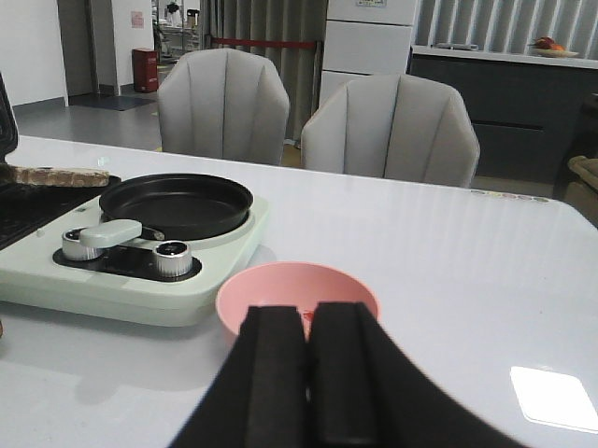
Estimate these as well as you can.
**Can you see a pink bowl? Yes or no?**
yes

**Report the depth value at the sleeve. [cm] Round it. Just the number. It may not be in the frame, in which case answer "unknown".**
unknown

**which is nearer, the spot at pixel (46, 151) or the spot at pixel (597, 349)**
spot at pixel (597, 349)

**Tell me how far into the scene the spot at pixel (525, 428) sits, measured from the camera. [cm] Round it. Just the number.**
34

